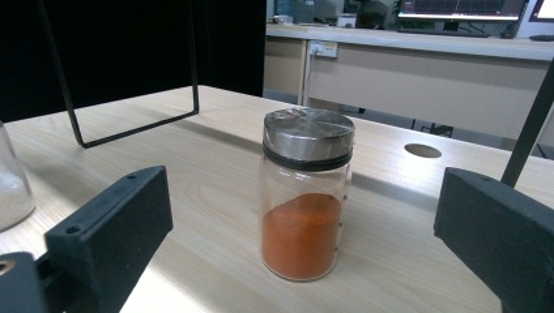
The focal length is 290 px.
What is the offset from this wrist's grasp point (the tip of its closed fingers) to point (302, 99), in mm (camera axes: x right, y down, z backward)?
(159, -373, -1721)

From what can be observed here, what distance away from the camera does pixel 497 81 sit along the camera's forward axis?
127.6 centimetres

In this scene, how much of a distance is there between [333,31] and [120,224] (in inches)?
67.99

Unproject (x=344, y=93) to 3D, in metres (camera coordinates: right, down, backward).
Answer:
(0.406, -0.380, -1.701)

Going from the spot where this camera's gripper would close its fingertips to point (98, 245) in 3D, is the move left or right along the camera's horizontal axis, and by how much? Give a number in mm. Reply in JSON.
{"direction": "left", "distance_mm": 46}

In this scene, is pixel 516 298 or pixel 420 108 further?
pixel 420 108

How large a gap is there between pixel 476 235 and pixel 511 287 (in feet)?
0.047

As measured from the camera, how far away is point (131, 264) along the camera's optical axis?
72 mm

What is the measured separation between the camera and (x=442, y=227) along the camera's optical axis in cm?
9.5

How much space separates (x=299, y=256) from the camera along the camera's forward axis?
20.8cm

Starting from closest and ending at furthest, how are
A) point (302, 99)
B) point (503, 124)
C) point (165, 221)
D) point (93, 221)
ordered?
point (93, 221) → point (165, 221) → point (503, 124) → point (302, 99)

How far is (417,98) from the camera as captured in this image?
148.7 cm

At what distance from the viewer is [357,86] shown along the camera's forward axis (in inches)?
64.69

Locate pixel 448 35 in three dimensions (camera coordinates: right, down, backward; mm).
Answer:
(923, -648, -1510)

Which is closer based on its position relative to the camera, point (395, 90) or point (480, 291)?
point (480, 291)

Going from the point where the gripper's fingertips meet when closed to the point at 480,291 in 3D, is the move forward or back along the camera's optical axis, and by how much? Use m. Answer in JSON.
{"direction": "forward", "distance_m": 0.112}

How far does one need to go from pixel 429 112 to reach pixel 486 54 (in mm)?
350

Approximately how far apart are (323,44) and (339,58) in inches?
4.62

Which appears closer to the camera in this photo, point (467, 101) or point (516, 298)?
point (516, 298)

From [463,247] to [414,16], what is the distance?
193.2 centimetres

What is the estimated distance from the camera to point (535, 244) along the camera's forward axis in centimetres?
6.7

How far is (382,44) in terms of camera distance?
146.8 cm

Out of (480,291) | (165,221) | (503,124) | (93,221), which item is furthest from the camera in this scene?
(503,124)

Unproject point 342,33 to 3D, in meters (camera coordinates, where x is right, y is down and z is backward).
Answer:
(0.371, -0.690, -1.582)

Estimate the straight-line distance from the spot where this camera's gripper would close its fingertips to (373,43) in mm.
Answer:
1582

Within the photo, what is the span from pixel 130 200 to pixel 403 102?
5.448ft

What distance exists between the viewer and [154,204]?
8.4 centimetres
